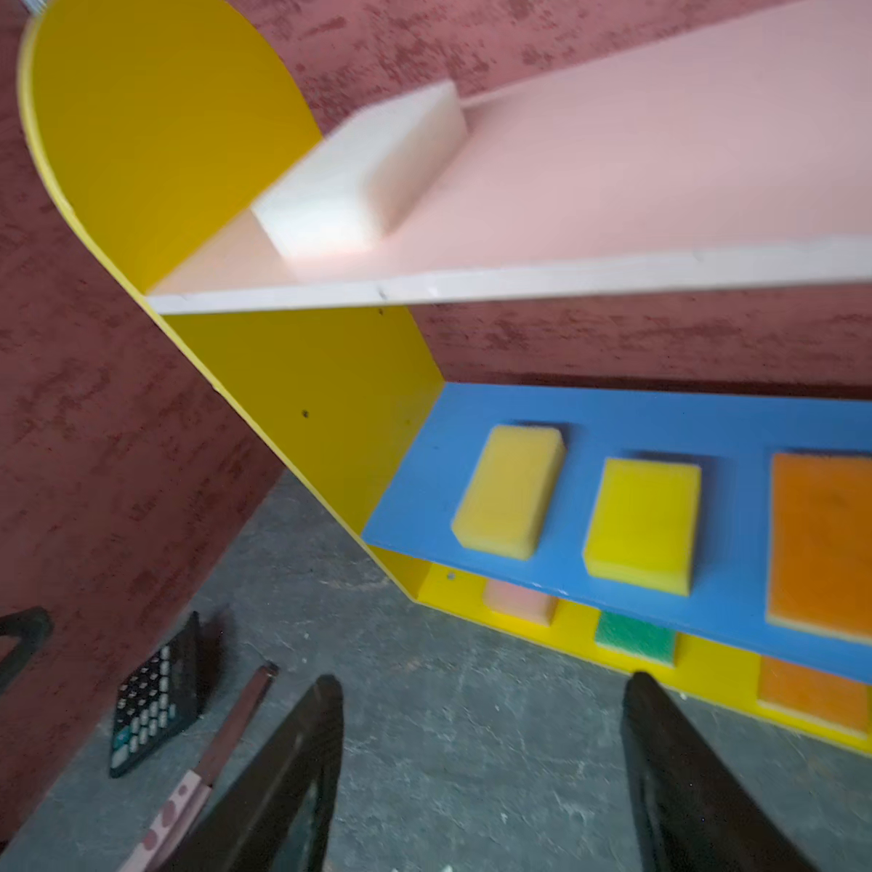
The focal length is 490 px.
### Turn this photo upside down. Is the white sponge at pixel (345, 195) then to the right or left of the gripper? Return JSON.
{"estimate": "right"}

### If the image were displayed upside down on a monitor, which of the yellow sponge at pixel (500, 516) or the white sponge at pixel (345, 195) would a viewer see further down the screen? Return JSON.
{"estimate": "the white sponge"}

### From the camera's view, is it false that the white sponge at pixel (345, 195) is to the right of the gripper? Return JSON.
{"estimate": "yes"}

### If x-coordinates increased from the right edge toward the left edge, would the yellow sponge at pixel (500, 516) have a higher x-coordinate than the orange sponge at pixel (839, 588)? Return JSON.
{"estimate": "yes"}

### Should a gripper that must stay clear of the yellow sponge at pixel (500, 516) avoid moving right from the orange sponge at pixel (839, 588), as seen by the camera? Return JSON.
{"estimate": "no"}

